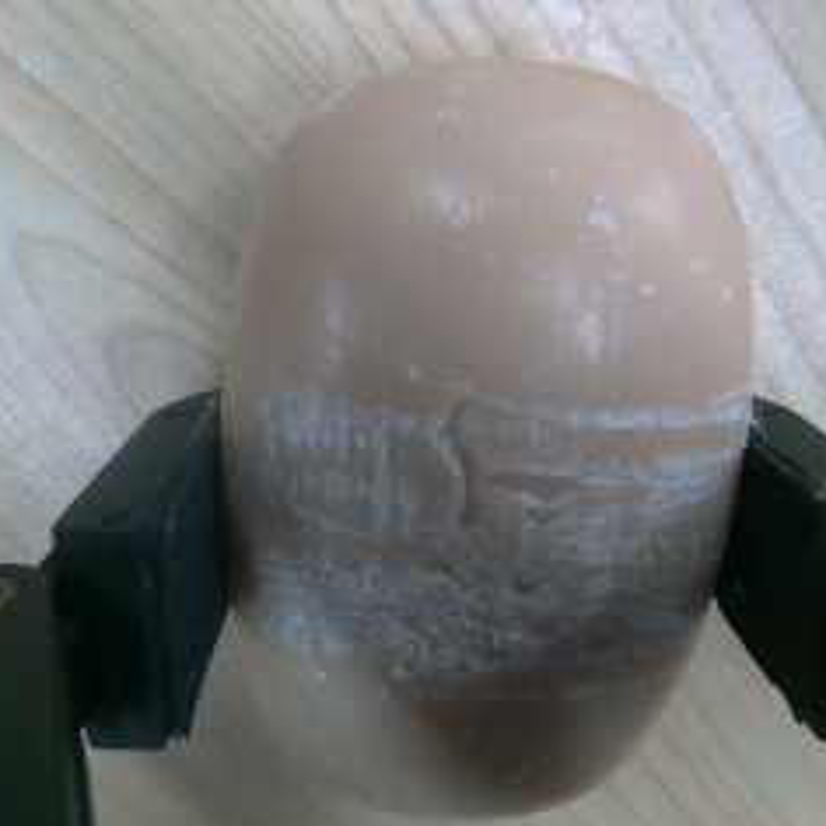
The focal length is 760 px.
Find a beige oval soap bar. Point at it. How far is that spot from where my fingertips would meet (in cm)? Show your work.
Where the fingertips would meet: pixel (482, 463), depth ≈ 11.2 cm
Beige oval soap bar: pixel (488, 376), depth ≈ 6.6 cm
Forward = object depth − fingertip depth = 6.6 − 11.2 = -4.6 cm
Right of the fingertips ≈ -0.3 cm
Down from the fingertips ≈ -1.0 cm
Total distance = √(forward² + right² + down²) = √((-4.6)² + (-0.3)² + (-1.0)²) = 4.7 cm
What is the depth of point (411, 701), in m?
0.08
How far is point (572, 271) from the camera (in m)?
0.07
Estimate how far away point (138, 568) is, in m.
0.07
